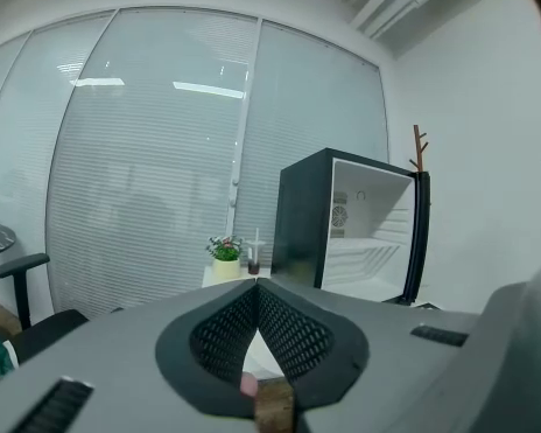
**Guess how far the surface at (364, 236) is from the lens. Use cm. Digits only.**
72.6

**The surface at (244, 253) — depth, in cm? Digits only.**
84.5

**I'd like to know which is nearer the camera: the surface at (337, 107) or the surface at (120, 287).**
surface at (120, 287)

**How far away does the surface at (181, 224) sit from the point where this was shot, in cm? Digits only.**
79.5

